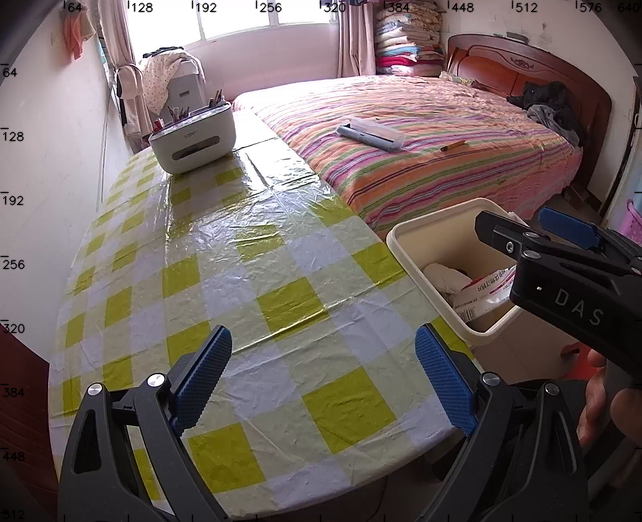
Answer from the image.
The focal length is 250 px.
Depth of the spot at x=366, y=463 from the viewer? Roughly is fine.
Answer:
5 inches
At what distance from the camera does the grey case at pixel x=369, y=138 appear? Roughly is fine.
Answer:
18 inches
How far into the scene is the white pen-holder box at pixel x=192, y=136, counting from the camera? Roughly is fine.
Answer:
17 inches
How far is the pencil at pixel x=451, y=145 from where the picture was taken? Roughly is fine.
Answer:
18 inches
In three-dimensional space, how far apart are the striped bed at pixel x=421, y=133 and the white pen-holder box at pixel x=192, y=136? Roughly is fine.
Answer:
21 inches
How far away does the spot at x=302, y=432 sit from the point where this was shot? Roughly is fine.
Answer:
6 inches
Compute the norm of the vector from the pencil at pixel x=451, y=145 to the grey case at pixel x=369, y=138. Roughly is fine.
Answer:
7 inches
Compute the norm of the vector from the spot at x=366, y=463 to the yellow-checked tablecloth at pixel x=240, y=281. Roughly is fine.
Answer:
9 inches
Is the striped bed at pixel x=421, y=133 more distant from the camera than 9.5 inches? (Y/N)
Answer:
Y
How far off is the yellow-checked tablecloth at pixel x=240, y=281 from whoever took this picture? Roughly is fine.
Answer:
10 inches
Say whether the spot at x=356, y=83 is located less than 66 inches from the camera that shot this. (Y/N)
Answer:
Y
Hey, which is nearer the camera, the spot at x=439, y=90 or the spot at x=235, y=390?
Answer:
the spot at x=235, y=390
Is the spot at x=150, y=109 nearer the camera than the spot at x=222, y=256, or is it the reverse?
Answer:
the spot at x=222, y=256
